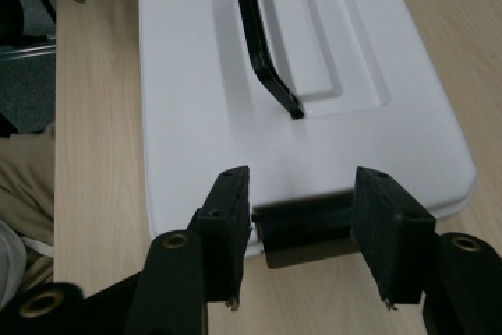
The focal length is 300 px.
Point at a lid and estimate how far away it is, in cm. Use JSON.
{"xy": [207, 105], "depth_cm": 17.5}
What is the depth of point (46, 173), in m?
0.38
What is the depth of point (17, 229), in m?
0.38
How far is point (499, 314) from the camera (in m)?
0.05
